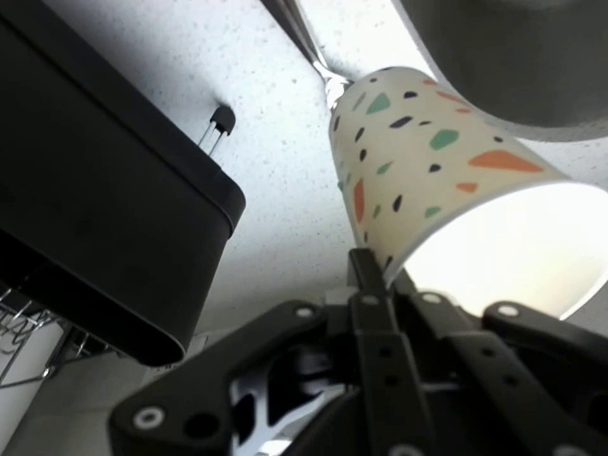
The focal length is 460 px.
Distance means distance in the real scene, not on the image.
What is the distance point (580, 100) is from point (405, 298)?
26.8 centimetres

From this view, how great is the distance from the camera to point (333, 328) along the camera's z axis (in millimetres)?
124

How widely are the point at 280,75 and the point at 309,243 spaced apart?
195 millimetres

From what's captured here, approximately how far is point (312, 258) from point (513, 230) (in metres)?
0.32

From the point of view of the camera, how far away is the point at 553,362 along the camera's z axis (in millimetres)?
111

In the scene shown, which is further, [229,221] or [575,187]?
[229,221]

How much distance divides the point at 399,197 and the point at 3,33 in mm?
233

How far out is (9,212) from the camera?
0.22m

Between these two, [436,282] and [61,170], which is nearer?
[436,282]

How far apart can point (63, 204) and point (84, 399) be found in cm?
67.5

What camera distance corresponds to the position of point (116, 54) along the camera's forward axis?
1.171 feet

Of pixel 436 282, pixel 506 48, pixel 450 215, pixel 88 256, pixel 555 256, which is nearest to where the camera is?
pixel 450 215

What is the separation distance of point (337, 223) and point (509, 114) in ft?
0.59

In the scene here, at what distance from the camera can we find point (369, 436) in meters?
0.07

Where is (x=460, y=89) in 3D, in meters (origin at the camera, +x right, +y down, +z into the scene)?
(0.112, -0.099, 0.337)

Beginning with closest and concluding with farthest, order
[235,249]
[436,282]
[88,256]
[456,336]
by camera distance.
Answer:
[456,336] < [436,282] < [88,256] < [235,249]

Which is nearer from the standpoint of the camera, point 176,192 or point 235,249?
point 176,192

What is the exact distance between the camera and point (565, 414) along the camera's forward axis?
3.12 inches

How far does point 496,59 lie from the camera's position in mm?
316

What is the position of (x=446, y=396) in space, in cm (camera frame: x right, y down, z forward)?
(2.9, 3.4, 9.5)

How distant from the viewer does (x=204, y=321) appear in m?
0.67

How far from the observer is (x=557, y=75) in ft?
1.03

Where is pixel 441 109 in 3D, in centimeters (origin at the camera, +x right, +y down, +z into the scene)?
(5.2, -4.5, 17.7)
